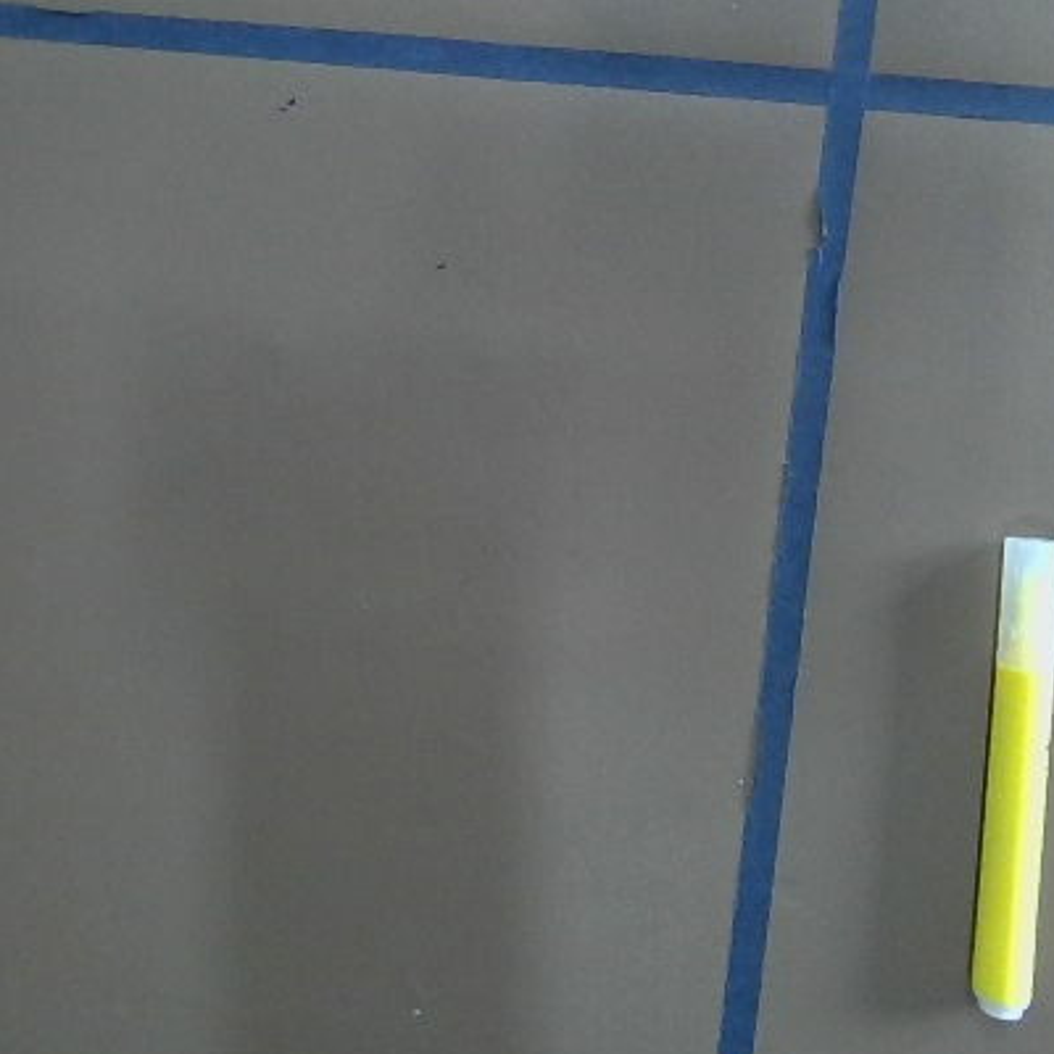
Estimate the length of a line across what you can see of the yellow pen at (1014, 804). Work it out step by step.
True size ≈ 13.2 cm
Edge pixels: (999, 1018), (1034, 539)
Size in pixels = √((1034 - 999)² + (1018 - 539)²) = 480 px
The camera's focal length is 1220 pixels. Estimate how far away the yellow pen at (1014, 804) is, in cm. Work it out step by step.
Distance from the camera = focal length × true size / size in pixels = 1220 × 13.2 / 480 = 33.5 cm
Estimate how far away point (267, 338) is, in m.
0.356
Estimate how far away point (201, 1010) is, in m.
0.362
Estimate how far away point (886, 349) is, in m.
0.343
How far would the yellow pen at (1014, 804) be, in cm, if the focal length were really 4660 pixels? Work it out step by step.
Distance from the camera = focal length × true size / size in pixels = 4660 × 13.2 / 480 = 128.2 cm
